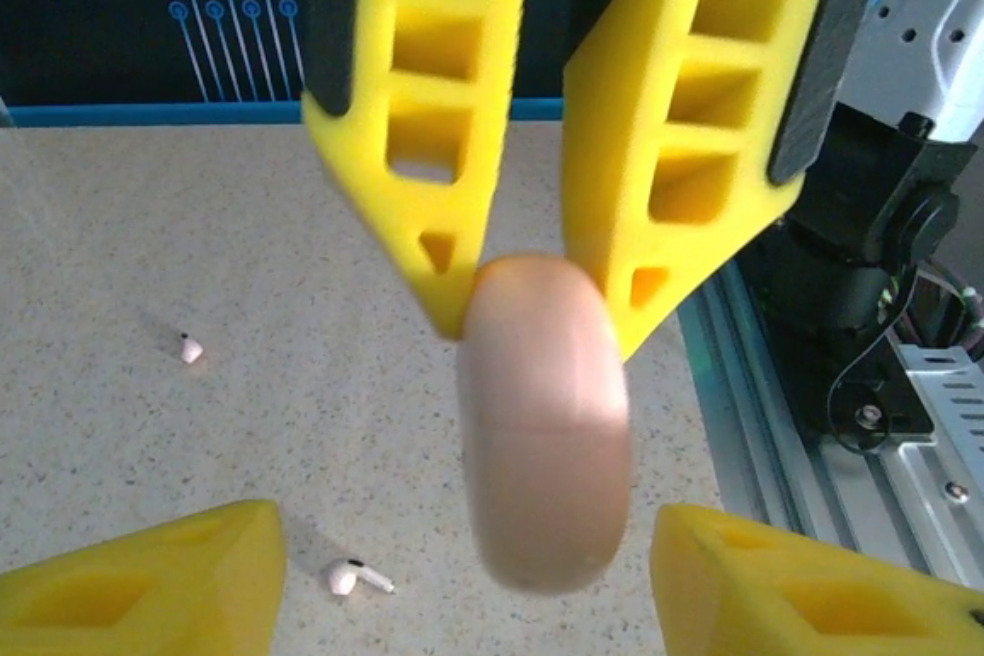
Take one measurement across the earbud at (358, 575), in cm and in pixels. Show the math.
Actual span ≈ 2.6 cm
Endpoints: (327, 578), (381, 574)
Span in pixels = sqrt((381 - 327)^2 + (578 - 574)^2) = 54 px
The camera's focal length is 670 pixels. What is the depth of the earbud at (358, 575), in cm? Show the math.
Distance from the camera = focal length * actual span / span in pixels = 670 * 2.6 / 54 = 32.3 cm
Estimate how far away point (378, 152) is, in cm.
8.3
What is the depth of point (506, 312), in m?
0.08
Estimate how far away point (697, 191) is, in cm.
9.5
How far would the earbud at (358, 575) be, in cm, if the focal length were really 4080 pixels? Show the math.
Distance from the camera = focal length * actual span / span in pixels = 4080 * 2.6 / 54 = 196.4 cm
